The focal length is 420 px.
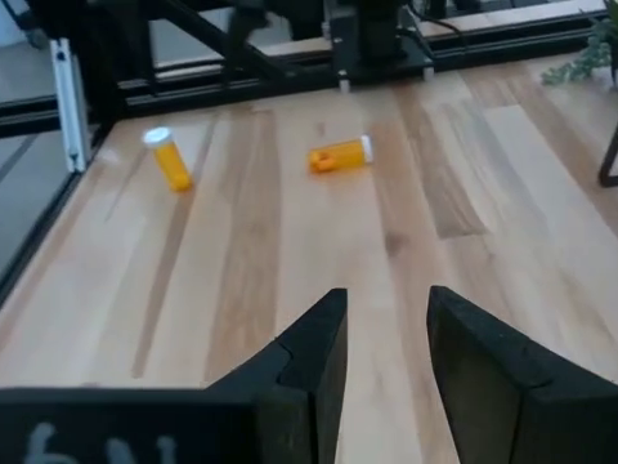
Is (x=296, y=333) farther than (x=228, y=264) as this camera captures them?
No

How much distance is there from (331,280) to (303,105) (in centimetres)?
28.8

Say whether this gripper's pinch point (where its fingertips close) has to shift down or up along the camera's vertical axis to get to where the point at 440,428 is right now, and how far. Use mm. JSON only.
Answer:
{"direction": "down", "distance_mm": 93}

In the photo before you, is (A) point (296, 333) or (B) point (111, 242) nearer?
(A) point (296, 333)

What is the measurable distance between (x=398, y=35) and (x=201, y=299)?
39.9 centimetres

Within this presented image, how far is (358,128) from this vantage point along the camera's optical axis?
1.540ft

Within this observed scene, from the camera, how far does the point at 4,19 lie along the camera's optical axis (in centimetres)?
351.2

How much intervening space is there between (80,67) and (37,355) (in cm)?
36.5

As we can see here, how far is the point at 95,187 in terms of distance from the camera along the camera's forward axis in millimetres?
479

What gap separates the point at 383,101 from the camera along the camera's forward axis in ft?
1.65

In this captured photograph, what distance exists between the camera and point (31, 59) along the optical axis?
3.27m

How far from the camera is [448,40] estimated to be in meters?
0.55

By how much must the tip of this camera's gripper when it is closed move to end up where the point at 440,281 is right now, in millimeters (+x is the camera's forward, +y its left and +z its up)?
(194, -77, -18)

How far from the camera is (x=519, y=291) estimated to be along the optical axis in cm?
28.1

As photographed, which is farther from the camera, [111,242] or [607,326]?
[111,242]

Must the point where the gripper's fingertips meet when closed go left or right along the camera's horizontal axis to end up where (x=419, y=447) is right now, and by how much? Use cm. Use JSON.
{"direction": "right", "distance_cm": 4.1}

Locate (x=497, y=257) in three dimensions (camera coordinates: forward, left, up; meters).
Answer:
(0.306, -0.145, -0.019)

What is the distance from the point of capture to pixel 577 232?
307 millimetres

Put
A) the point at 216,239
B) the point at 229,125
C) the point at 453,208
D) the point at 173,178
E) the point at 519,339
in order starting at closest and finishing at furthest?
the point at 519,339 → the point at 453,208 → the point at 216,239 → the point at 173,178 → the point at 229,125

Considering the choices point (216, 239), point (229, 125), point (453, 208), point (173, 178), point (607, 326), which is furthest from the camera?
point (229, 125)

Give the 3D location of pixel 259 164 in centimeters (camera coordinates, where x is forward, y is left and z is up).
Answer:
(45.5, 5.2, 7.3)

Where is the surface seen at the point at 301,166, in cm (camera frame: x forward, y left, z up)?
(43.7, 0.6, 6.8)

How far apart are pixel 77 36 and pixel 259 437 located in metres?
0.61

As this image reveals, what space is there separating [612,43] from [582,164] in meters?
0.16

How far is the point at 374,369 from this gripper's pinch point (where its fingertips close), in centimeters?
17.2

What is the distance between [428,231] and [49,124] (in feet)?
1.78

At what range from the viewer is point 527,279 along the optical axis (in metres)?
0.29
